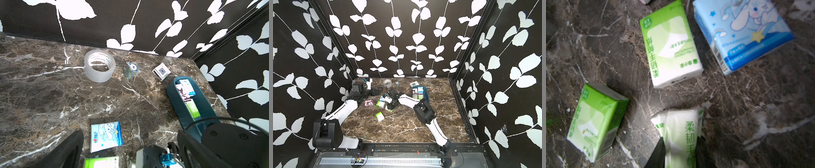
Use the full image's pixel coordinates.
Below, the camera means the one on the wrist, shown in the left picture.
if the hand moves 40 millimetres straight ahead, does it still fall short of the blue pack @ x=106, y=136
Yep.
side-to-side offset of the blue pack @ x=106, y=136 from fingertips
62 millimetres to the left.
